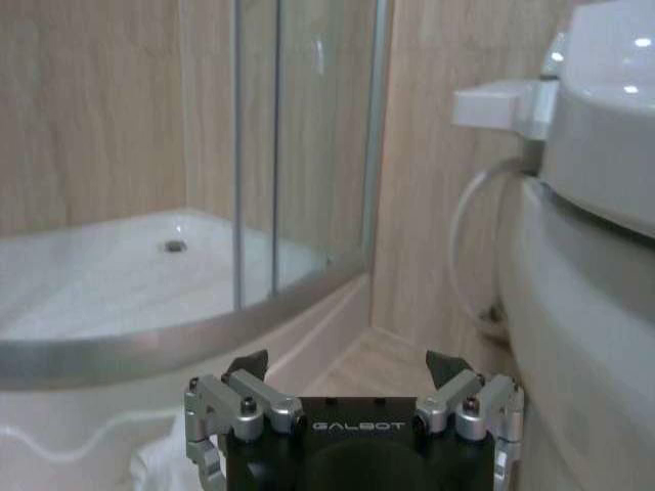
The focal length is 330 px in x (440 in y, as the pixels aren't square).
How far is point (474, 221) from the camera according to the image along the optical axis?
74.0 centimetres

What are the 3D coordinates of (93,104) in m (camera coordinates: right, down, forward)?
(-0.757, -0.355, 1.038)

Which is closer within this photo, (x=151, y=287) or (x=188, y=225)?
(x=151, y=287)

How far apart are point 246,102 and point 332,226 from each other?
33.0 centimetres

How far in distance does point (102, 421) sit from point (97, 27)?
96.4 cm

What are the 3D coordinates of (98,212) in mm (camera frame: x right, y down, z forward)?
(-773, -103, 1086)

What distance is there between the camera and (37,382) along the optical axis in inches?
19.07

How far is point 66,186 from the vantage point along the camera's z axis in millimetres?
1009

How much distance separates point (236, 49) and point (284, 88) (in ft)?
0.316

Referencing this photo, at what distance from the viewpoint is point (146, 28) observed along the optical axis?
112.7 cm

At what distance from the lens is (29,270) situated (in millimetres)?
875

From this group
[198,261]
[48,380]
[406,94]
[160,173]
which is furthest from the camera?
[160,173]

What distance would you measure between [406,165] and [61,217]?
1041mm

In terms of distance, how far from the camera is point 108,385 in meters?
0.508

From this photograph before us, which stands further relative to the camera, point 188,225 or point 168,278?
point 188,225

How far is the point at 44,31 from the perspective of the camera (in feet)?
3.035

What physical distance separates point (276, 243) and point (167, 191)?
0.805 m

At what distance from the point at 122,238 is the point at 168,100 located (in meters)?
0.426

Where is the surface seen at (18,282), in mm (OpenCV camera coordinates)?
(-793, 55, 828)

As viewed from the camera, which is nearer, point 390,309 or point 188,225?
point 390,309

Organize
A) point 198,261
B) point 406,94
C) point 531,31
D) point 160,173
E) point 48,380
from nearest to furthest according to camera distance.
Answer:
1. point 48,380
2. point 531,31
3. point 406,94
4. point 198,261
5. point 160,173

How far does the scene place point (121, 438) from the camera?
517 mm

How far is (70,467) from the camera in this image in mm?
498
